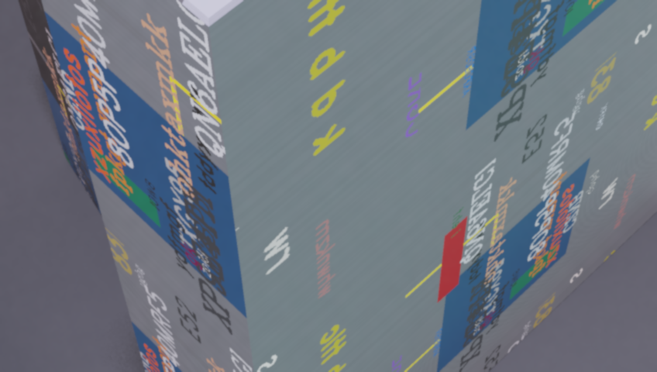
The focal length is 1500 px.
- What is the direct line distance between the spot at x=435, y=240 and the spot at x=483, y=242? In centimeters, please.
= 3.6
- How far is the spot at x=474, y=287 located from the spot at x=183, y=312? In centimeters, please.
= 10.8
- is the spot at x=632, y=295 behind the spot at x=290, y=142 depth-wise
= Yes.
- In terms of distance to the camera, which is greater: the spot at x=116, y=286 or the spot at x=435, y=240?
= spot at x=116, y=286
